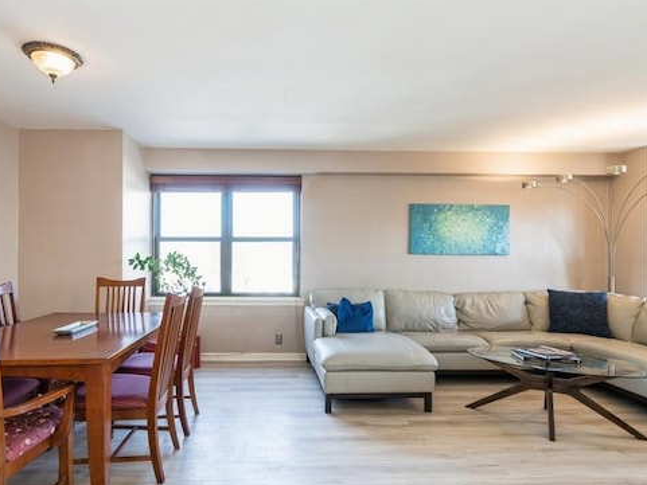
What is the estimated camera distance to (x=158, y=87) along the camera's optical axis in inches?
100

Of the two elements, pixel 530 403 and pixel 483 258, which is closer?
pixel 530 403

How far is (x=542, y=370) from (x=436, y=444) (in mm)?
933

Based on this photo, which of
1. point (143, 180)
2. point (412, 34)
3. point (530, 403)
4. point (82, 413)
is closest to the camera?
point (82, 413)

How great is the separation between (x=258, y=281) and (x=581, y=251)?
3.81 metres

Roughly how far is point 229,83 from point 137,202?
6.46ft

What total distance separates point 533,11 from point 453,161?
2.50 meters

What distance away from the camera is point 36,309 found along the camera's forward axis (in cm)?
328

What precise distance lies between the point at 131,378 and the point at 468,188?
4.04 metres

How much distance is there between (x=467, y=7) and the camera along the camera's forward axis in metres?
1.89

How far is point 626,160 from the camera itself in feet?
15.0

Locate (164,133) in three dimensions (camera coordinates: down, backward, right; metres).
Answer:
(-1.07, -3.53, -1.58)

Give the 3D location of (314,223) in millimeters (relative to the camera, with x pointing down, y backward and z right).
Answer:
(-210, -4328, -133)

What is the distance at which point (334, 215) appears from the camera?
4367 millimetres

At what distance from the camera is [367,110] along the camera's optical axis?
10.3 feet

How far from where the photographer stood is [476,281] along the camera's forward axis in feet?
14.9

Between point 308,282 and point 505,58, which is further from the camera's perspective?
point 308,282

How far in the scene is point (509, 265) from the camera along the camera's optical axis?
458 centimetres

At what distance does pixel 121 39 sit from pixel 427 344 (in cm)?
332

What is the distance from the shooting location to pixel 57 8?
5.53 ft

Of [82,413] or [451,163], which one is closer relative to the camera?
[82,413]

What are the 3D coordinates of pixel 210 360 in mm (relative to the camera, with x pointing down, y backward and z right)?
(1332, -3963, -1279)

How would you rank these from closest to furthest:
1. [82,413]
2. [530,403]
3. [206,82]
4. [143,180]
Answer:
[82,413] < [206,82] < [530,403] < [143,180]
